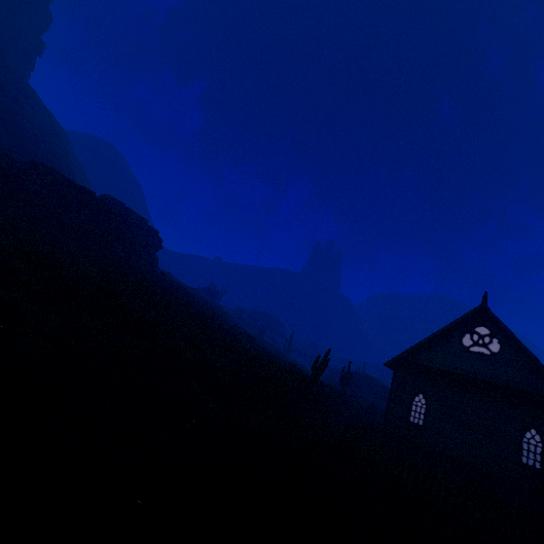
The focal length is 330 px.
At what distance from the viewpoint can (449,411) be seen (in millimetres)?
20314

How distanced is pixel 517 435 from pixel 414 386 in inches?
231

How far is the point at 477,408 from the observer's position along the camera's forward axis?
19514mm

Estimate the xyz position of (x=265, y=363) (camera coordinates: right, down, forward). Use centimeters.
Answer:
(-37, 605, 2249)

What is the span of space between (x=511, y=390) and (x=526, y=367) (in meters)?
1.59

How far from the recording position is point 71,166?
2229 inches

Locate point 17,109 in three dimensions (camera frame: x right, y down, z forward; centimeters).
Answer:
(-3573, -2306, 4735)

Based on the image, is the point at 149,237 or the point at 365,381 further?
the point at 365,381

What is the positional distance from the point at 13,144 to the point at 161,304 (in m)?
34.9

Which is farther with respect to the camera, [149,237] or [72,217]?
[149,237]

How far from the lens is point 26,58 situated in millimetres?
55556

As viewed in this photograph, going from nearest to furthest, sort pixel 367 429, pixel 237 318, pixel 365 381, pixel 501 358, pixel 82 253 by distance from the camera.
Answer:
1. pixel 501 358
2. pixel 367 429
3. pixel 82 253
4. pixel 365 381
5. pixel 237 318

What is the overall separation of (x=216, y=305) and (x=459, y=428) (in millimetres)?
43769

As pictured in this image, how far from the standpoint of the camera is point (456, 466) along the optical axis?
1925cm

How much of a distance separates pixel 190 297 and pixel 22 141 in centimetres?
3012

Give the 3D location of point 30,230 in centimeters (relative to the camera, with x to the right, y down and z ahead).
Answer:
(-1591, -280, 2265)

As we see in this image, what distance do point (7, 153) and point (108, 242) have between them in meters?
14.2

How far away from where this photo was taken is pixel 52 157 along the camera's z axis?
50.7 m

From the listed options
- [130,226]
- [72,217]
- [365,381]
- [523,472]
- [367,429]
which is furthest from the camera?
[365,381]

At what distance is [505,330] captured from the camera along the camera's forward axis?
63.8 ft

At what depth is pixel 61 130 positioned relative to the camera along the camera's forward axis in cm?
5970

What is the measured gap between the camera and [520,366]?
62.2 feet

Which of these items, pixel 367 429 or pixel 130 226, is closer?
pixel 367 429
